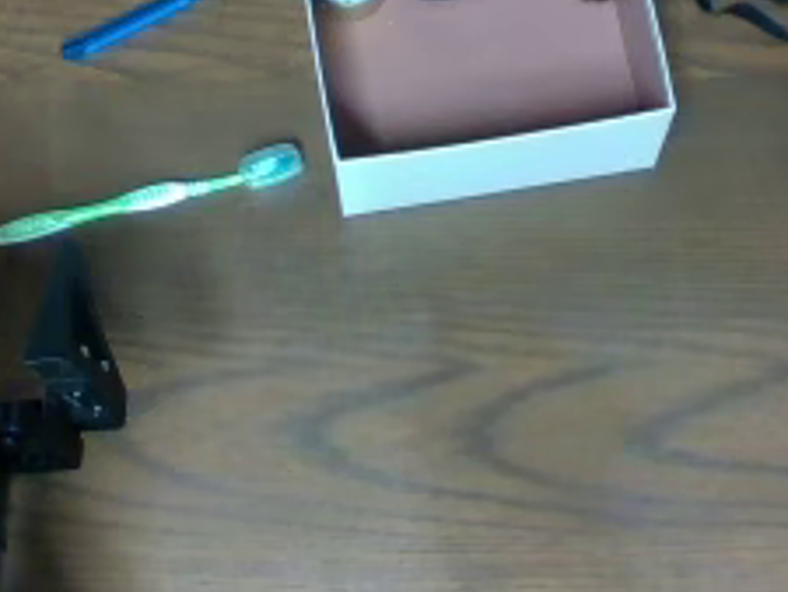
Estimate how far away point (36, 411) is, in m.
0.693
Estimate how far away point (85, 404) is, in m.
0.718
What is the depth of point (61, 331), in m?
0.702
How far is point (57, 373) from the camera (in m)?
0.700
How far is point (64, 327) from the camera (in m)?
0.703
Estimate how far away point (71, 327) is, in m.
0.703
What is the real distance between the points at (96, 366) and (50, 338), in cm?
4.8
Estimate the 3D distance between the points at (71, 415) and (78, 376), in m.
0.038
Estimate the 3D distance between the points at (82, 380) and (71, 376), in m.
0.005
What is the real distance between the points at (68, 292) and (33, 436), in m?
0.067
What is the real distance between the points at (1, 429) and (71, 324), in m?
0.054
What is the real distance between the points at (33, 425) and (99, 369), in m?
0.059
